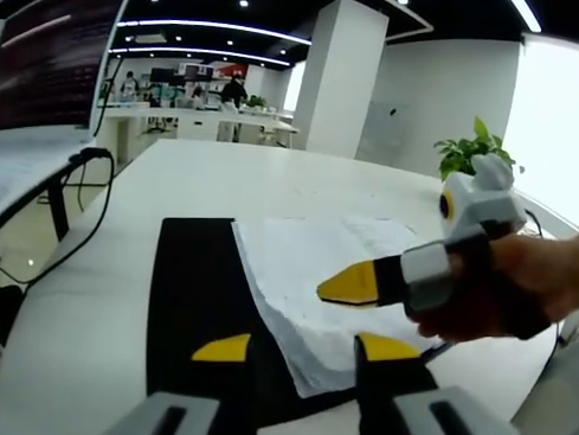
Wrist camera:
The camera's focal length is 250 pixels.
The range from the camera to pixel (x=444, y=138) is 2.466 m.
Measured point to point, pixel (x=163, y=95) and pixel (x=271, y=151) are 5.085 m apart.
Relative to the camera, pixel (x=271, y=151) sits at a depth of 1.019 m.
